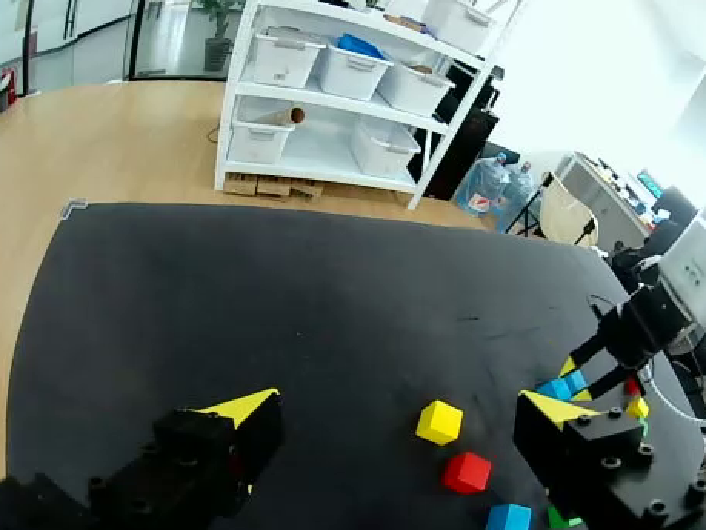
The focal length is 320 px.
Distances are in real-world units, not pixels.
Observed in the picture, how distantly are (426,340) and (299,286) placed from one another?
15.5 centimetres

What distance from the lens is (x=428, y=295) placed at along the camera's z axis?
0.405m

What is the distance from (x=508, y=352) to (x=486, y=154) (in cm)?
218.5

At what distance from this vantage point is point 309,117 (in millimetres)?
1755

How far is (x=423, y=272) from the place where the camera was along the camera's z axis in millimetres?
434

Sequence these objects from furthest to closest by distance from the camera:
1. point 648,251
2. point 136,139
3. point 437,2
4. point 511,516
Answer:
point 136,139 → point 648,251 → point 437,2 → point 511,516

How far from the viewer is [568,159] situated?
241.0cm

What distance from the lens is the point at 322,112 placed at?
1.749 m

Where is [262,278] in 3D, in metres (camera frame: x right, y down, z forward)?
(-0.099, 0.014, 0.342)

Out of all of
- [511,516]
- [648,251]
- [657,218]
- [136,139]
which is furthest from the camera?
[657,218]

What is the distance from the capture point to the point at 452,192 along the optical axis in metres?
2.016

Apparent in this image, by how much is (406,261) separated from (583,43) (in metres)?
2.877

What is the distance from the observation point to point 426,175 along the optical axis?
1.751 metres

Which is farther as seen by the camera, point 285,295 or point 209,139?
point 209,139

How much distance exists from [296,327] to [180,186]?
1.446 metres

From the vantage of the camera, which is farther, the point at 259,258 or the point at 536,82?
the point at 536,82

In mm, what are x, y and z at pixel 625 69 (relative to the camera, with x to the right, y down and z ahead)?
(2464, -1934, 1810)

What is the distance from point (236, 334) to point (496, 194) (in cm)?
203.7

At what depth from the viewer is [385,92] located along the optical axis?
1432 millimetres

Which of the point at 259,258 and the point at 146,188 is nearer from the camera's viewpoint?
the point at 259,258

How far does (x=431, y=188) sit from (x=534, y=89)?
1318 mm

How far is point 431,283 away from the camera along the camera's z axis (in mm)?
423

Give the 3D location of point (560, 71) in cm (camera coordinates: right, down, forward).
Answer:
(162.9, -164.3, 190.4)
